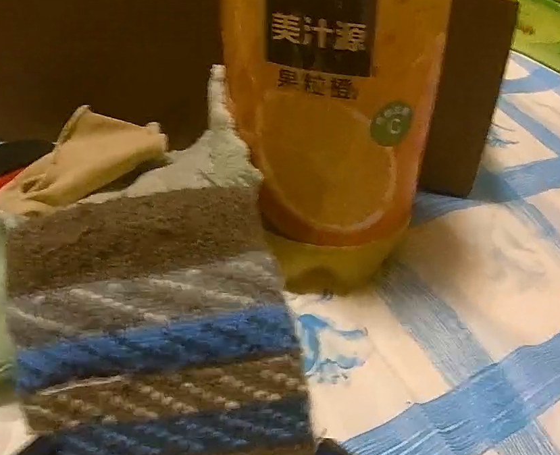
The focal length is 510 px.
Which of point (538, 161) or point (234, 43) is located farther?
point (538, 161)

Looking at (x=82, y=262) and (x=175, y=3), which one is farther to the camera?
(x=175, y=3)

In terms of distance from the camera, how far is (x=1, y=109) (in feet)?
0.951

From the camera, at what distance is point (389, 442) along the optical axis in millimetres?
165

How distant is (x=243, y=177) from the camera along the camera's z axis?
0.191 meters

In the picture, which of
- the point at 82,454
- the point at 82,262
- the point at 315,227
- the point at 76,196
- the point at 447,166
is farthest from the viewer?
the point at 447,166

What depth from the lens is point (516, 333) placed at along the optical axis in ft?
0.678

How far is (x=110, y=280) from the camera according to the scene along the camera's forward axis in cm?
14.8

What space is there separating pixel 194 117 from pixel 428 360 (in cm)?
17.6

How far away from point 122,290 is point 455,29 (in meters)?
0.191

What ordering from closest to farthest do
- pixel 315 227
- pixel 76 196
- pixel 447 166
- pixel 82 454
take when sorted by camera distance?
pixel 82 454
pixel 315 227
pixel 76 196
pixel 447 166

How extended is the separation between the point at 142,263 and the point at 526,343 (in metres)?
0.166

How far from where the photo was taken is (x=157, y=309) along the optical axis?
14.6 cm

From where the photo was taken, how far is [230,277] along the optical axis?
0.156m

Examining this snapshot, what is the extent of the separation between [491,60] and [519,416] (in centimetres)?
16.2

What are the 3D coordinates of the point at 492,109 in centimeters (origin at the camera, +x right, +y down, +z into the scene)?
(11.1, -6.4, 24.3)

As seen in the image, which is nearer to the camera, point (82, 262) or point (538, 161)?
point (82, 262)

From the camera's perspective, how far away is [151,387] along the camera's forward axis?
137 millimetres

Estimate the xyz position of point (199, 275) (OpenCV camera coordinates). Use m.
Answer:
(-0.025, 0.015, 0.154)

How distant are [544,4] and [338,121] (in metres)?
0.484

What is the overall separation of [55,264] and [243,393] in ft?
0.235

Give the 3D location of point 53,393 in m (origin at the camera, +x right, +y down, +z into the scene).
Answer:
(-0.067, 0.049, 0.133)

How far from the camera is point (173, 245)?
157 mm
